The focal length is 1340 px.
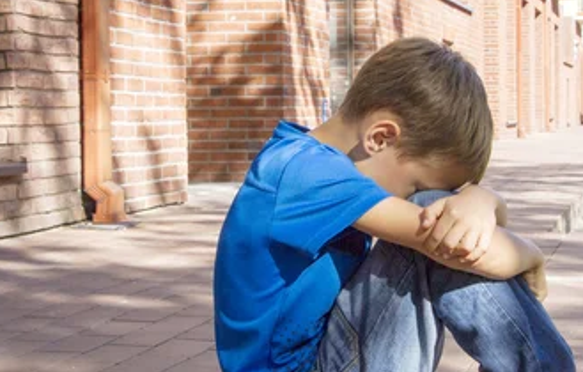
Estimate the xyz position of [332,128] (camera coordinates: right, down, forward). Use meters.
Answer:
(0.09, -0.12, 2.81)

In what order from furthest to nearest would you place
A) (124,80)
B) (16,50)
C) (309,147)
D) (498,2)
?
1. (498,2)
2. (124,80)
3. (16,50)
4. (309,147)

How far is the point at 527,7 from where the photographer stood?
108 feet

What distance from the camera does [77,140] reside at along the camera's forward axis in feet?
26.8

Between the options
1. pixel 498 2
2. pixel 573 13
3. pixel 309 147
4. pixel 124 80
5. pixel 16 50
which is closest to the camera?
pixel 309 147

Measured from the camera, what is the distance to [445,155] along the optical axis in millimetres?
2709

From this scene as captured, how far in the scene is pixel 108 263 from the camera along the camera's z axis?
6462mm

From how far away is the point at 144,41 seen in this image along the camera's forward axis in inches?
358

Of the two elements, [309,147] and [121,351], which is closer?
[309,147]

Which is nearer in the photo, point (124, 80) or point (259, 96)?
point (124, 80)

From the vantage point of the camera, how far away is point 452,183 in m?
2.78

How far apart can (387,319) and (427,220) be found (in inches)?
10.6

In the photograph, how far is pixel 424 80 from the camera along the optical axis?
264 centimetres

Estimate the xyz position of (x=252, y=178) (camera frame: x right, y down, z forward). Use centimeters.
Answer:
(-8, -2, 268)

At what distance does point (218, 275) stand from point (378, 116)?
18.3 inches

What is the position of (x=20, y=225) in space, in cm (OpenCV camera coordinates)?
(-152, 22, 753)

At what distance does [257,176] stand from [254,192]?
0.03 m

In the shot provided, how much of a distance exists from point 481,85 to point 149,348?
1979mm

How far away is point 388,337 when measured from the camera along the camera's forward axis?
2.69 meters

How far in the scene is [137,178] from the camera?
9025mm

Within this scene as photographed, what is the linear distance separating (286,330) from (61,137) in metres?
5.42

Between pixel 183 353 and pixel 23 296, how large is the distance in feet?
4.49

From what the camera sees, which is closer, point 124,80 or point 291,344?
point 291,344
